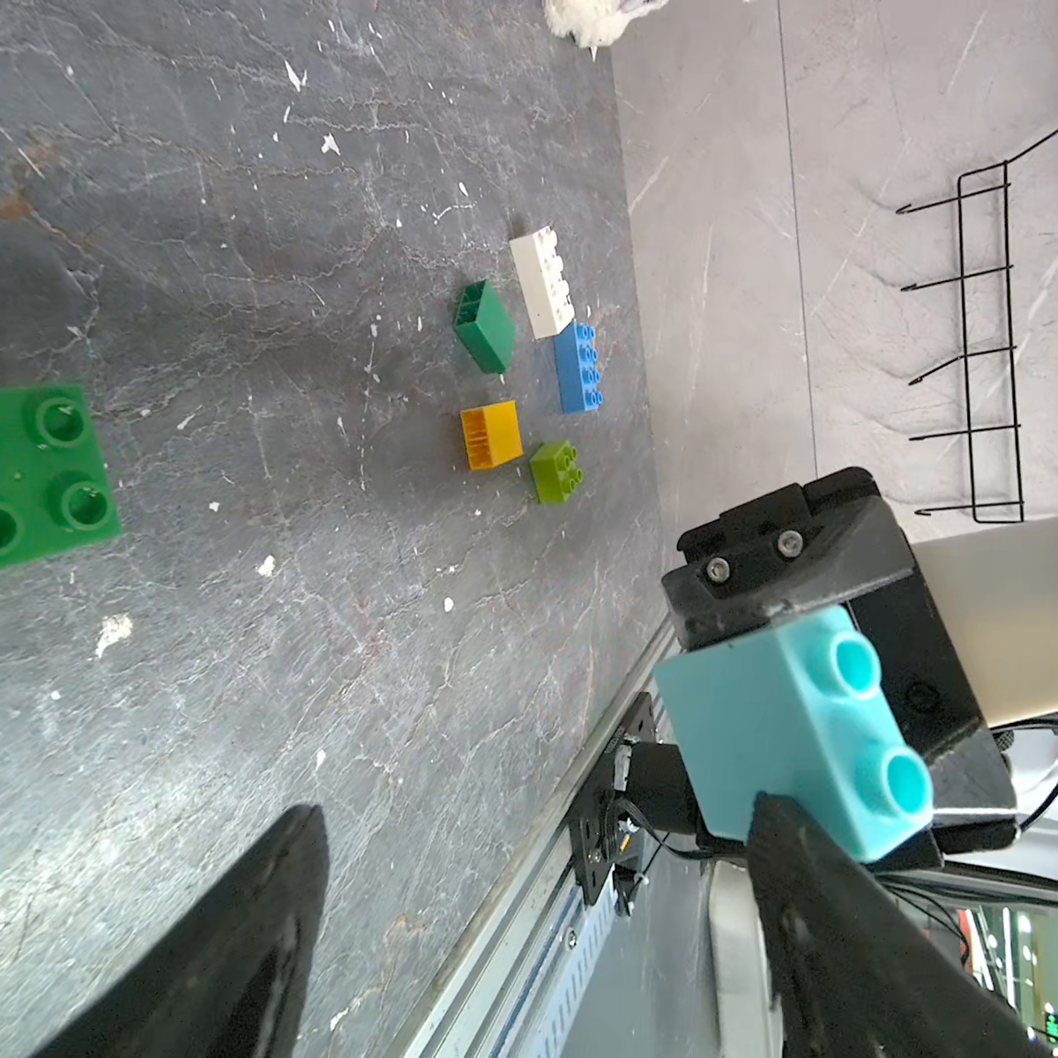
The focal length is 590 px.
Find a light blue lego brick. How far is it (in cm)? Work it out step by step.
Pixel: (774, 699)
Edges: (694, 787), (892, 716)
Apparent span = sqrt((892 - 694)^2 + (787 - 716)^2) = 210 px
True span: about 3.5 cm
Distance from the camera = focal length * true span / apparent span = 590 * 3.5 / 210 = 9.8 cm
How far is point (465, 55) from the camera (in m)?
0.36
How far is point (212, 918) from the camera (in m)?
0.07
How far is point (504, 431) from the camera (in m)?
0.34
